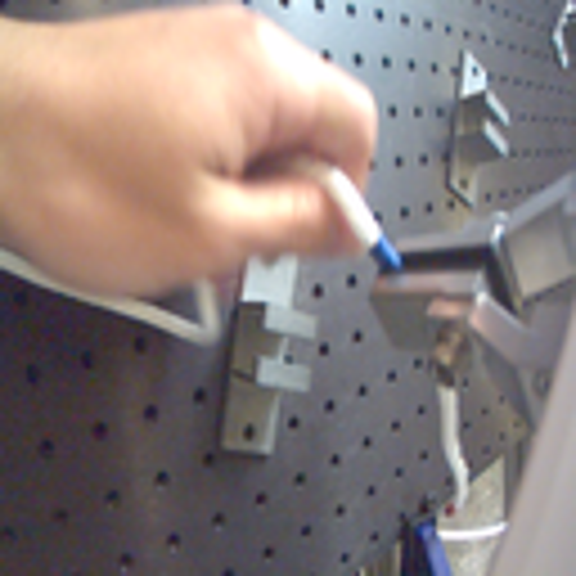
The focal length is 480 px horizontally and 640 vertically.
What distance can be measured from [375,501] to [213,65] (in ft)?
0.75

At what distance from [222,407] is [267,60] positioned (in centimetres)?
14.0

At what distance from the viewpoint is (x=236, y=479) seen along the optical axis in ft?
0.75

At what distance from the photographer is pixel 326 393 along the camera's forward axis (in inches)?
10.15

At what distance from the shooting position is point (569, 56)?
44.8 cm

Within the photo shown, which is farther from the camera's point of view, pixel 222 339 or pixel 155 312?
pixel 222 339

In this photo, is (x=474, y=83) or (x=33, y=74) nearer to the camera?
(x=33, y=74)

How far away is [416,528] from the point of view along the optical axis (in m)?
0.29

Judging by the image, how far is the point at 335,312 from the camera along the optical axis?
0.858 feet

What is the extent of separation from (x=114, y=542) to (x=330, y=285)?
150 mm

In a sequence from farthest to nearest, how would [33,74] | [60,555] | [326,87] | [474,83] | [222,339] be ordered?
[474,83] → [222,339] → [60,555] → [326,87] → [33,74]

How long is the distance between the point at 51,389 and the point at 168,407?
2.13 inches

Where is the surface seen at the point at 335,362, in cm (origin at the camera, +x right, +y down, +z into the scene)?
(2.4, 2.9, 26.1)

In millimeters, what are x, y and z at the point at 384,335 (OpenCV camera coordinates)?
(56, 20, 282)

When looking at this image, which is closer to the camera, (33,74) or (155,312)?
(33,74)

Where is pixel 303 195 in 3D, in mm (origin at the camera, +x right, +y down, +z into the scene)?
(3, -20, 130)

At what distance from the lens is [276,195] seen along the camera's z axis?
12.7 centimetres

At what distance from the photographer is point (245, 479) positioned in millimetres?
231

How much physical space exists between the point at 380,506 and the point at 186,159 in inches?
8.97

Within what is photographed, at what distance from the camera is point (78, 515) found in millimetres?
185

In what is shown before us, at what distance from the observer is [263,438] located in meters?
0.23

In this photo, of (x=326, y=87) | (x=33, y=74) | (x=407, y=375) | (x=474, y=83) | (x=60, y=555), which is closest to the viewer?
(x=33, y=74)

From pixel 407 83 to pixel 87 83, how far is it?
239 millimetres
